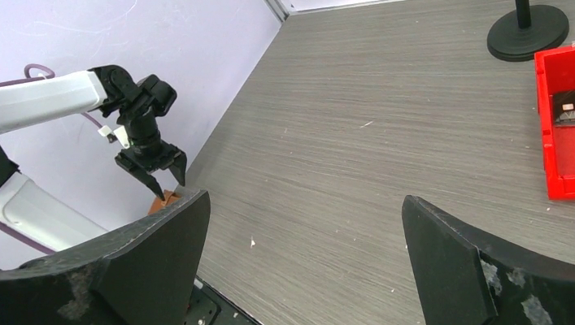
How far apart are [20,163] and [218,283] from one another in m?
0.461

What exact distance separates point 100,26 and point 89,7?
0.125 feet

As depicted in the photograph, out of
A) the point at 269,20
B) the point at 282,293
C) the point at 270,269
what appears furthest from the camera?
the point at 269,20

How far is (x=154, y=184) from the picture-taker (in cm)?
71.2

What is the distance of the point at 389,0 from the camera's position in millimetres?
783

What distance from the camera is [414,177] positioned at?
20.33 inches

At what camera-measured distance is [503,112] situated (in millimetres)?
490

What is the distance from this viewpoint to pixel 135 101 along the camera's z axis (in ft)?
2.093

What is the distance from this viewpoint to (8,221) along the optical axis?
1.467ft

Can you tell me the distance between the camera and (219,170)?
0.796 meters

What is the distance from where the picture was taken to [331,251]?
530 mm

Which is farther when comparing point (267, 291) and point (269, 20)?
point (269, 20)

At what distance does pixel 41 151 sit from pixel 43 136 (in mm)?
32

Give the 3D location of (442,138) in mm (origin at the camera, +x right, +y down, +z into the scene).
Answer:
(239, -37, 524)

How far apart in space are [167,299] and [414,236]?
0.088 meters

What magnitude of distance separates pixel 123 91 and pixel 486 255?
2.093 feet

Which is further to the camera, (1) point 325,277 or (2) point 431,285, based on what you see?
(1) point 325,277

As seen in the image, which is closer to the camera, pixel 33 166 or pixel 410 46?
pixel 410 46

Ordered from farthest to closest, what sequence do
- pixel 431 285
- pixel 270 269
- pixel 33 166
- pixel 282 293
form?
pixel 33 166, pixel 270 269, pixel 282 293, pixel 431 285

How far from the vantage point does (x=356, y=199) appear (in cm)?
55.3

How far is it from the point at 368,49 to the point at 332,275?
0.473 meters

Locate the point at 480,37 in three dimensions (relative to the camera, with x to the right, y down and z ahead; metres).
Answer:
(0.334, -0.216, 0.584)

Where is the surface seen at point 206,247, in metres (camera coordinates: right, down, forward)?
(-0.155, 0.164, 0.690)
